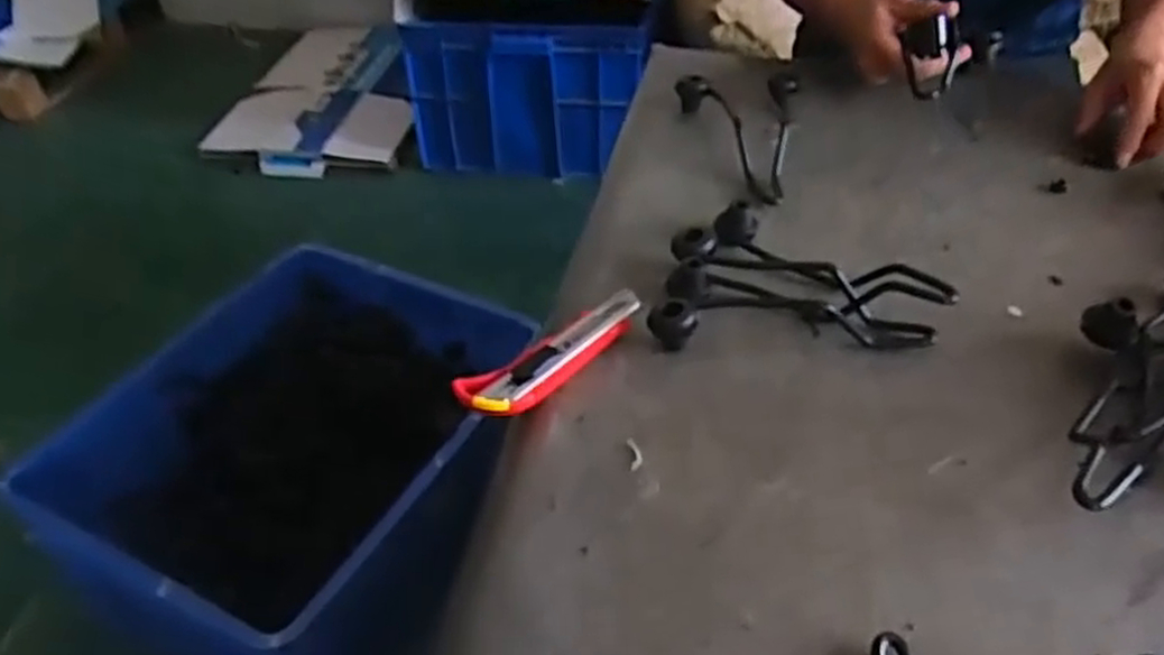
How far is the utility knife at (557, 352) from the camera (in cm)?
61.3
